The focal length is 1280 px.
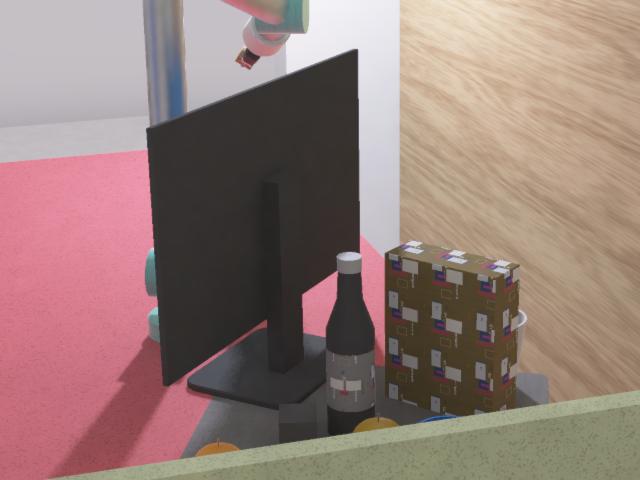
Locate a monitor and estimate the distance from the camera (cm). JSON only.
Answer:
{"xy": [254, 229], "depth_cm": 166.6}

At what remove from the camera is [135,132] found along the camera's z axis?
18.316 ft

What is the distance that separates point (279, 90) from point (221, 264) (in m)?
0.25

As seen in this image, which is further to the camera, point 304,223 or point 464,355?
point 304,223

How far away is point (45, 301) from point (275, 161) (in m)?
0.55

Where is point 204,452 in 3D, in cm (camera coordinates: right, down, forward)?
(-13.0, 23.8, 143.8)

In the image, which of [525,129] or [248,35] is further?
[525,129]

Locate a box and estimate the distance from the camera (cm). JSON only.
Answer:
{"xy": [450, 329], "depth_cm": 159.4}

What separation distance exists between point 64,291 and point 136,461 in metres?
0.60

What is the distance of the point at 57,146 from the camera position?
5383 millimetres

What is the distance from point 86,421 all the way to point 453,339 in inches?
18.88

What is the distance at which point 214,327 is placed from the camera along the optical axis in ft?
5.29

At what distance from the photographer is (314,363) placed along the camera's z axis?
69.70 inches

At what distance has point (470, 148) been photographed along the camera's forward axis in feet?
8.66

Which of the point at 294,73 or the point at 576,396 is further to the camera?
the point at 576,396

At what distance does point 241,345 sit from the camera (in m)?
1.83

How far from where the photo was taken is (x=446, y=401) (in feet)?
5.35

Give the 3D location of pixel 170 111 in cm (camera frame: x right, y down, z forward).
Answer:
(-20.6, -17.7, 177.0)

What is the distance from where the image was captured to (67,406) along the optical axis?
1.68 meters
